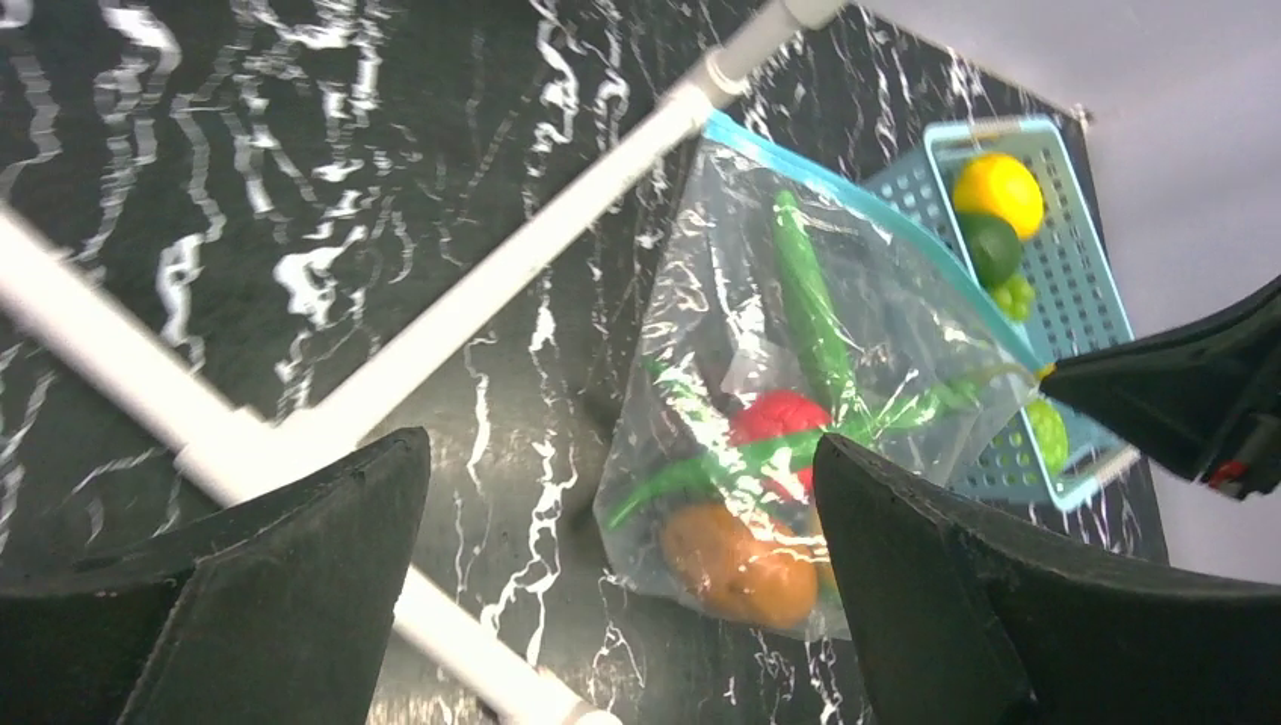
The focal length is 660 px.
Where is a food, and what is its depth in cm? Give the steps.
Location: (750, 574)
Opposite edges: (662, 539), (816, 592)
Size in the image = √((816 - 662)² + (592 - 539)²) = 163 px
Actual size ≈ 8.4 cm
Depth = focal length × actual size / size in the image = 660 × 8.4 / 163 = 34.0 cm
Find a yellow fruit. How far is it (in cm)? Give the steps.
Location: (994, 189)
Opposite edges: (961, 174), (1043, 210)
Size in the image = √((1043 - 961)² + (210 - 174)²) = 90 px
Actual size ≈ 7.8 cm
Depth = focal length × actual size / size in the image = 660 × 7.8 / 90 = 57.2 cm
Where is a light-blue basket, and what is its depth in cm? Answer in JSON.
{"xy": [1079, 323], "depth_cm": 59.6}
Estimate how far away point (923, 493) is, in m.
0.106
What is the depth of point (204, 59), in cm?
31.8
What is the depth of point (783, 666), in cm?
41.4
